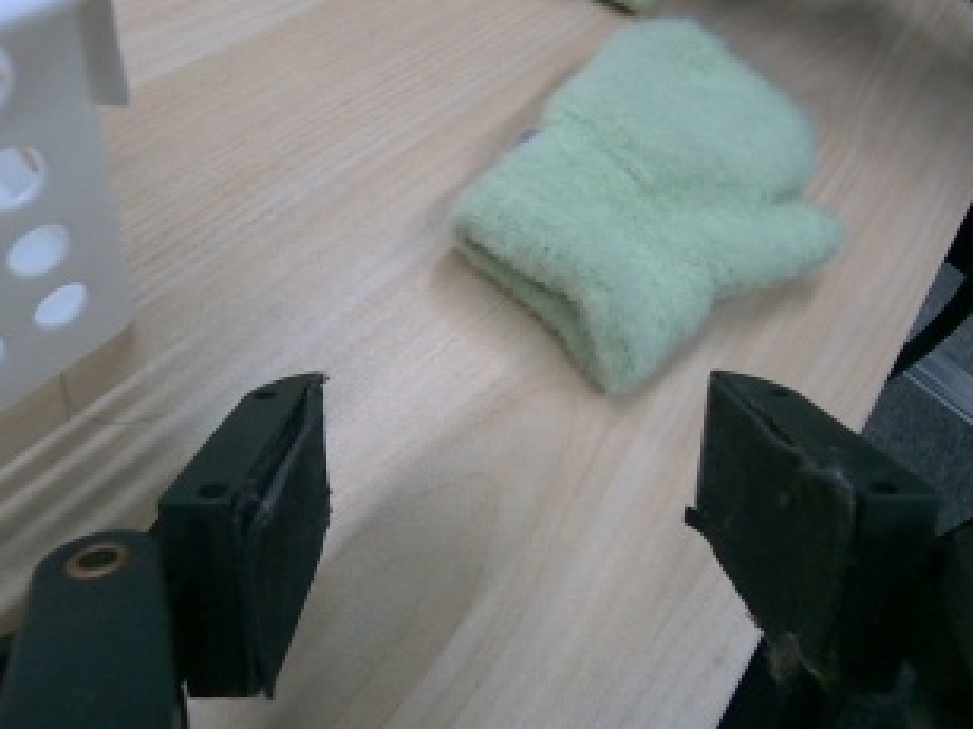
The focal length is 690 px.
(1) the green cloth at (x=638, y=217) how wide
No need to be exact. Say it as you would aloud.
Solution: seven centimetres
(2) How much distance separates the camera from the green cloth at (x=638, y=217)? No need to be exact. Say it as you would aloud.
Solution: sixteen centimetres
